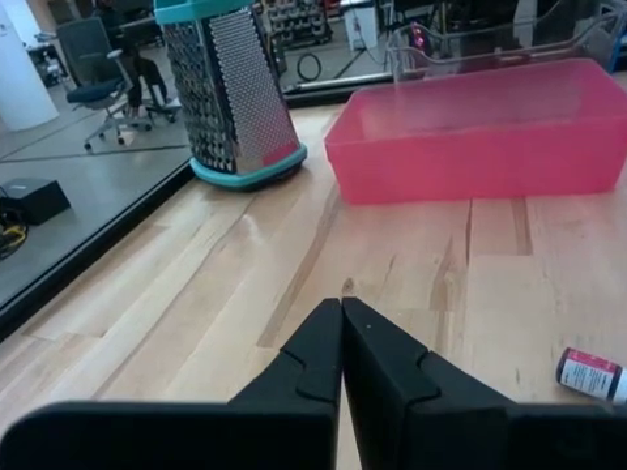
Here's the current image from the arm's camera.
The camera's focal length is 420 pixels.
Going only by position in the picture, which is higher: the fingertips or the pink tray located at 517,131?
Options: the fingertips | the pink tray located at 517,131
the pink tray located at 517,131
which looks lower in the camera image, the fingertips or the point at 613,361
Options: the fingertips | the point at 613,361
the point at 613,361
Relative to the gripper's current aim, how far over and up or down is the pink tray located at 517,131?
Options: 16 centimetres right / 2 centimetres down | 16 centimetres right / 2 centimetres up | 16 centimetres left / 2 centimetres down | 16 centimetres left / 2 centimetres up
16 centimetres right / 2 centimetres up
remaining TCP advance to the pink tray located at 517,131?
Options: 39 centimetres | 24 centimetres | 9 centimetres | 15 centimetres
24 centimetres
